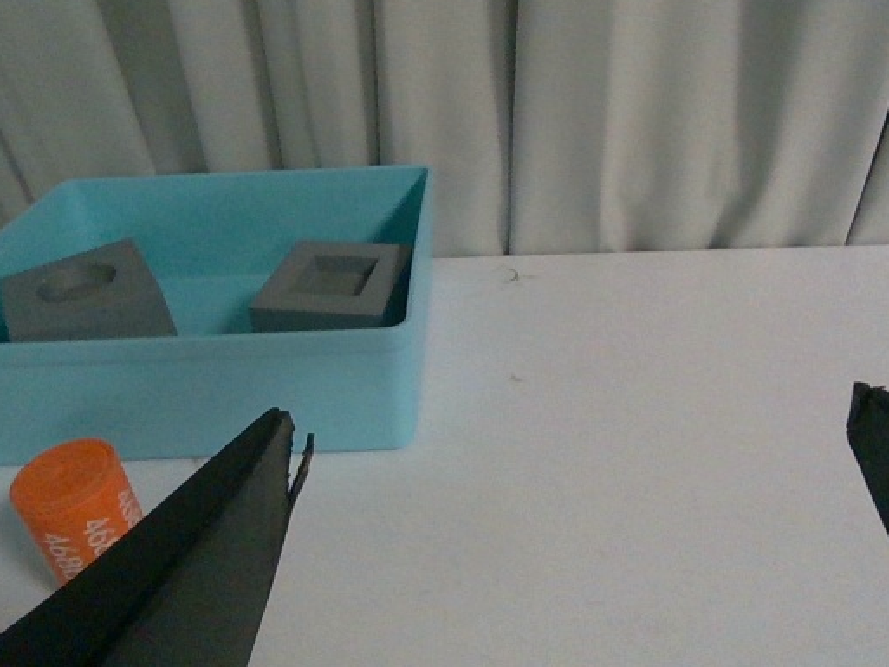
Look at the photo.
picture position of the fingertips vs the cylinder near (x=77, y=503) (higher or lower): Higher.
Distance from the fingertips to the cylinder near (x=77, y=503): 12.3 in.
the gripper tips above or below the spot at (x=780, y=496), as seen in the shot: Above.
